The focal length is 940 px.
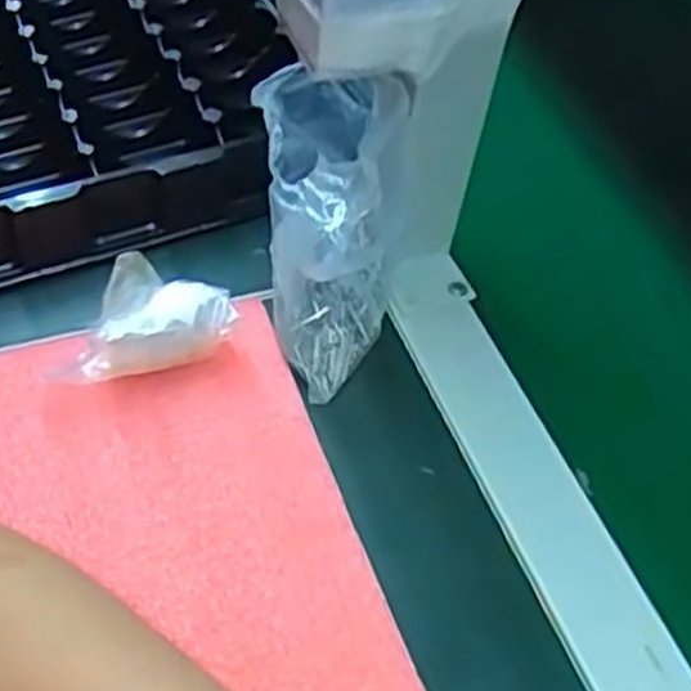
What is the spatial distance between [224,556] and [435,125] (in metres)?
0.214

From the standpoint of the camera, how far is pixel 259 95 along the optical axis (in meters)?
0.435

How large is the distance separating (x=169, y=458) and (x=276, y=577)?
0.239ft

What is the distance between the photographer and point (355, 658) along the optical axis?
14.09 inches

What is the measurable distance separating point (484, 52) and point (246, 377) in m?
0.172

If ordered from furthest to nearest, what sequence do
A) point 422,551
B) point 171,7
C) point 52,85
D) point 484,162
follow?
1. point 484,162
2. point 171,7
3. point 52,85
4. point 422,551

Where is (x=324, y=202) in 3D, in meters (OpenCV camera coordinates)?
(-0.010, -0.059, 0.406)

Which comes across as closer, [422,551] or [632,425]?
[422,551]

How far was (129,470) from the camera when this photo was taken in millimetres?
399

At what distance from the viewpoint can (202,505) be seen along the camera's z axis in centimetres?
39.3

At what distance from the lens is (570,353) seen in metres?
0.881

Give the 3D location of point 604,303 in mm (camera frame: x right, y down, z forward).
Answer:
(214, -32, 858)

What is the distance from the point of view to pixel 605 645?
0.383 metres

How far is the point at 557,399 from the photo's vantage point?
903mm

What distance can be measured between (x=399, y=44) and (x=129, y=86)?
23.6cm

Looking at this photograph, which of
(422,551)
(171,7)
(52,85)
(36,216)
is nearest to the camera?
(422,551)

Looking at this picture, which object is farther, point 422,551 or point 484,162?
point 484,162

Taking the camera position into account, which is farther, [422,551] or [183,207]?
[183,207]

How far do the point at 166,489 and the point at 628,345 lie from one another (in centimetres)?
57.8

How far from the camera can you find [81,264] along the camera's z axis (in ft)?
1.591

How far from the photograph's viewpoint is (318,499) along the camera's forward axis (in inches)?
15.71

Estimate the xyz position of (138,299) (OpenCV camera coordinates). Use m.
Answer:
(-0.095, -0.021, 0.422)

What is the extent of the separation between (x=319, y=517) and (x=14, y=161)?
28.8 cm
